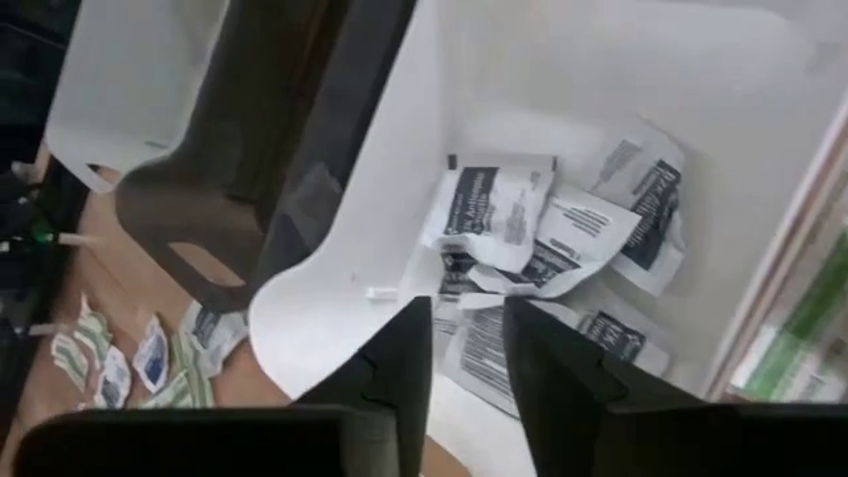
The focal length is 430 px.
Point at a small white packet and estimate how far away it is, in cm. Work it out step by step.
Pixel: (151, 355)
Edges: (150, 319), (150, 391)
Size in pixels = 391 - 319 = 72 px
True size: about 5.6 cm
Depth = focal length * true size / size in pixels = 430 * 5.6 / 72 = 33.4 cm
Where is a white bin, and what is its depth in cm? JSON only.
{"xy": [522, 74], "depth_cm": 19.3}
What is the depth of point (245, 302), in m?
0.178
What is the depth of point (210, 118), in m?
0.251
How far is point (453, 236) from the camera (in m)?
0.195
